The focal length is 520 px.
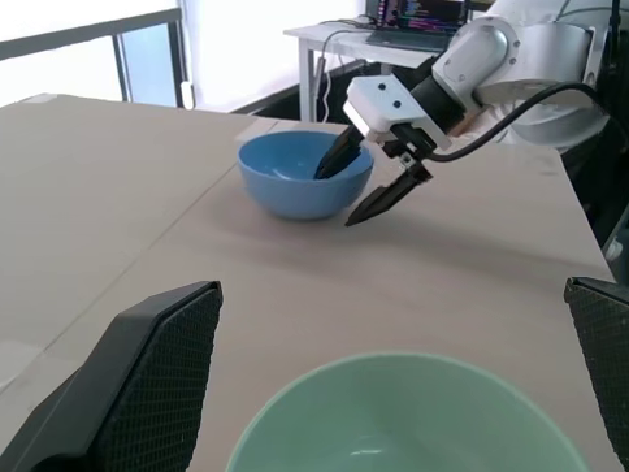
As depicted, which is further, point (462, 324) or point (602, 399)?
point (462, 324)

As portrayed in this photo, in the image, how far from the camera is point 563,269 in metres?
0.412

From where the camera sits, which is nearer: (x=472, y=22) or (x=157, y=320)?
(x=157, y=320)

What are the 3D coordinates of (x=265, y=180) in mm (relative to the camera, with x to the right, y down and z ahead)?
(-42, -49, 457)

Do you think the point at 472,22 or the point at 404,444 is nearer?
the point at 404,444

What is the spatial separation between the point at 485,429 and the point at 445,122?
24.1cm

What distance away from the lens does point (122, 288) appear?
39.3 centimetres

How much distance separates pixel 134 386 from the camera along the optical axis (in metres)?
0.066

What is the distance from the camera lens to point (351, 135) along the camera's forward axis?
0.444 meters

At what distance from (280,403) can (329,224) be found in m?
0.266

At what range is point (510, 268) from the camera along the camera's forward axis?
16.32 inches

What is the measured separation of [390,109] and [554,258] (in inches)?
7.68

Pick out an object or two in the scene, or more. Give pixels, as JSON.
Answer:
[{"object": "blue bowl", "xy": [291, 177]}]

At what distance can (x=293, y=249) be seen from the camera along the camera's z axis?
435 mm

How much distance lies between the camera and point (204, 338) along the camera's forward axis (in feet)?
0.307

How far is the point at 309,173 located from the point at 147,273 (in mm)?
225

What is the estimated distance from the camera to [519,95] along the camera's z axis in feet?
1.217

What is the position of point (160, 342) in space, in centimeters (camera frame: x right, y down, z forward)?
(-2.2, 1.5, 7.4)
